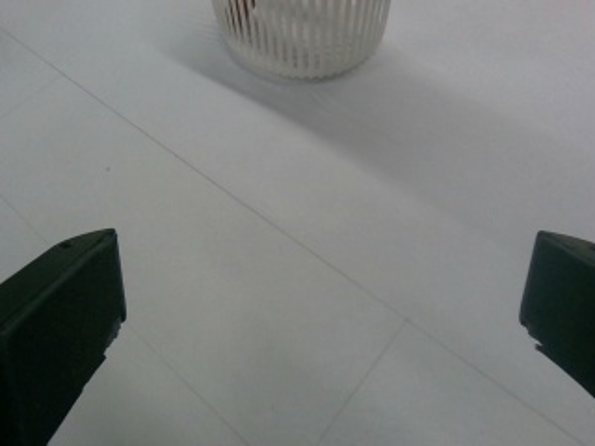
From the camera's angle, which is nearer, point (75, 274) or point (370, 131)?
point (75, 274)

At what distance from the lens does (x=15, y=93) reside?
0.30 metres

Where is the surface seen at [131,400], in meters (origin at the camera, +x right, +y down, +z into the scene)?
(-0.080, 0.085, 0.191)

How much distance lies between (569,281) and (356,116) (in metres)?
0.21

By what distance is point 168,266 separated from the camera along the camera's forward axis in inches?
8.80

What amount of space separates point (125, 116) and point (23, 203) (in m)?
0.09

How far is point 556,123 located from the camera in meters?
0.26

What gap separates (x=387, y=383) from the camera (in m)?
0.19

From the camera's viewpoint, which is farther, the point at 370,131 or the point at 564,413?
the point at 370,131

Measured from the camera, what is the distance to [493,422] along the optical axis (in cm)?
18.2

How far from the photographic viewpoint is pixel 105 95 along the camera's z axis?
0.958 ft

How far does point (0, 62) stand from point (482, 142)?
368 mm

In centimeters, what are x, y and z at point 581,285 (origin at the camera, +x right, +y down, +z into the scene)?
(5.4, 1.2, 7.8)

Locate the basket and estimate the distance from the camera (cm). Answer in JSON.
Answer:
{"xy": [305, 36], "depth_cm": 24.9}

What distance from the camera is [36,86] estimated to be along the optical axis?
299 mm

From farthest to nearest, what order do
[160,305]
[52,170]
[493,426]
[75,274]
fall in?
[52,170] → [160,305] → [493,426] → [75,274]

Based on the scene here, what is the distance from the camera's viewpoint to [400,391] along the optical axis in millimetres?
190

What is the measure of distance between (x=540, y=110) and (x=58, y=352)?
29.7 cm
